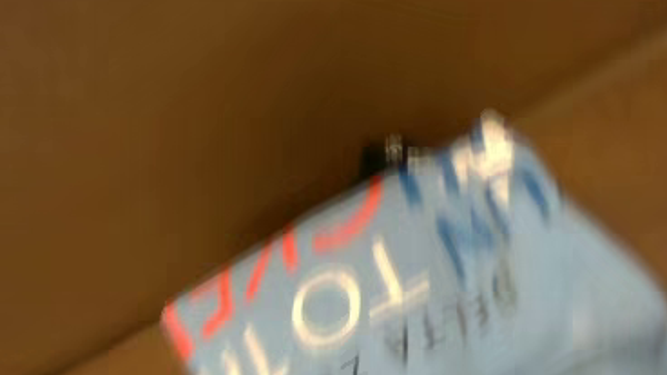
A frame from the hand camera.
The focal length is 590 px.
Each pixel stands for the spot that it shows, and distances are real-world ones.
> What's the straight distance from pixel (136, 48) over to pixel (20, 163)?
9.7 centimeters
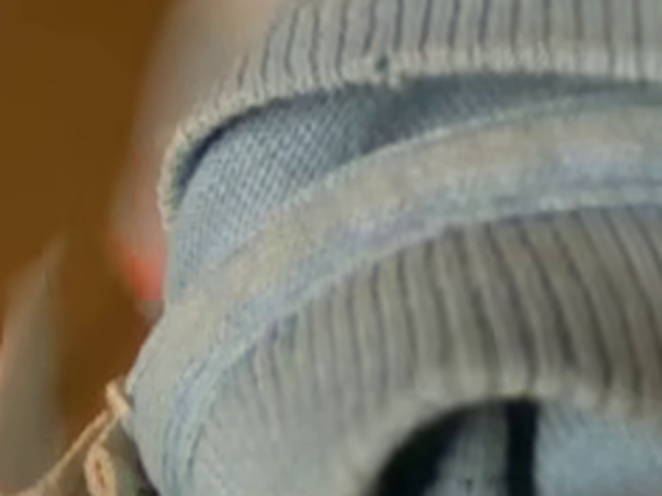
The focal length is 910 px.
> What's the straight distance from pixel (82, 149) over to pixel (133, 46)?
5.0 centimeters
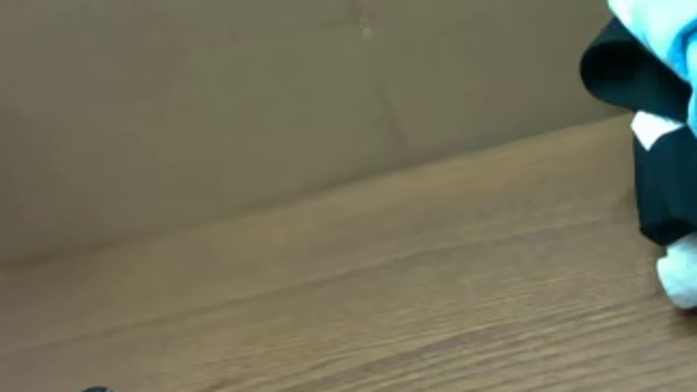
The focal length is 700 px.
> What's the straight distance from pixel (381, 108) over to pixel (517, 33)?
13.8 centimeters
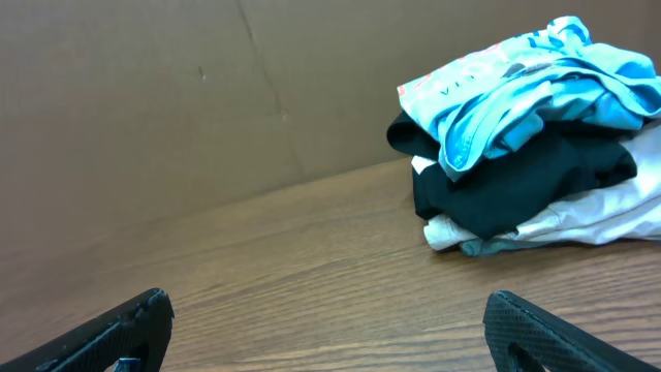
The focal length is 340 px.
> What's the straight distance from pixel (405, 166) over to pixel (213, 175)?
36.4 centimeters
